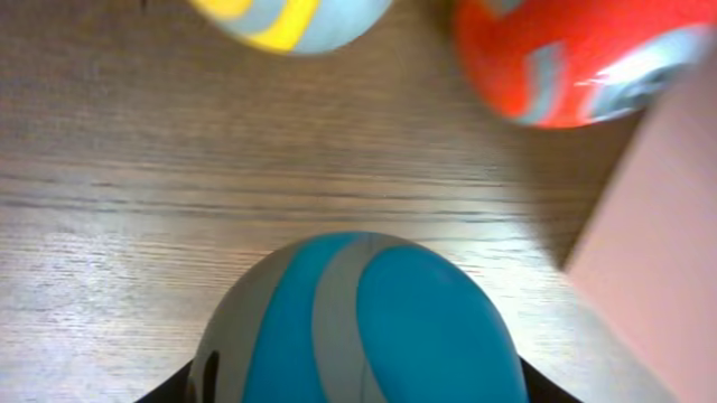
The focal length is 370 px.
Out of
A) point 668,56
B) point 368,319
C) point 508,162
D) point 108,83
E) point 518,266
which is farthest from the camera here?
point 518,266

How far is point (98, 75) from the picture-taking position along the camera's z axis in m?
0.127

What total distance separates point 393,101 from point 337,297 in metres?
0.096

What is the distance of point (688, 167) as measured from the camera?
0.426ft

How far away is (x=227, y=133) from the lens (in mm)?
140

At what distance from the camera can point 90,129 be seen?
5.29 inches

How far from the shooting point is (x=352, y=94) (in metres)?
0.138

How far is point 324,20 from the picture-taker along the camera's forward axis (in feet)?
0.257

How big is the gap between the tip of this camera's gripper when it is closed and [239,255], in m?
0.087

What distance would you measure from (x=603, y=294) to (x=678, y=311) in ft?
0.110

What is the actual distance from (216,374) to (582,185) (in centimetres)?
16.6

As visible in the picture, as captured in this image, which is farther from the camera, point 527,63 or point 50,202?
point 50,202

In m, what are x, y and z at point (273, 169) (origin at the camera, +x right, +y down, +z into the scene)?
(-0.035, -0.013, 0.148)

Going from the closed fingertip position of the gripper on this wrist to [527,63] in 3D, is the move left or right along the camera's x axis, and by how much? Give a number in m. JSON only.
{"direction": "right", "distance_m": 0.041}

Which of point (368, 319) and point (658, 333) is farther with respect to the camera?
point (658, 333)

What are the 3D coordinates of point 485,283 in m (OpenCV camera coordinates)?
(0.063, 0.041, 0.184)

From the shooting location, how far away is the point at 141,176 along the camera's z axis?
14.4 cm

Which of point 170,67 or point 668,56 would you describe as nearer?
point 668,56

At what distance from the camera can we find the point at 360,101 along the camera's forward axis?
139mm

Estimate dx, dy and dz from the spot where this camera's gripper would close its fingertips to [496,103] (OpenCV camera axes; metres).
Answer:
(0.039, -0.062, 0.007)

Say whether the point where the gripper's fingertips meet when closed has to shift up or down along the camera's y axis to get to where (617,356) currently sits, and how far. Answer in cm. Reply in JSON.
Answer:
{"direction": "down", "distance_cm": 6.0}

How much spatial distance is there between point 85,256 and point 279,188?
0.299 ft

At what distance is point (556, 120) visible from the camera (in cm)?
9.7

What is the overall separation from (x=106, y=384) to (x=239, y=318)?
0.186m

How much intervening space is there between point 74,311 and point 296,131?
0.452 ft

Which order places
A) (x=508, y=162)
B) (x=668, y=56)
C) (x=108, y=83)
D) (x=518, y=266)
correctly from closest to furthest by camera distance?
(x=668, y=56)
(x=108, y=83)
(x=508, y=162)
(x=518, y=266)

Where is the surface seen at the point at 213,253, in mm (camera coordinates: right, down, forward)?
(-66, 23, 162)
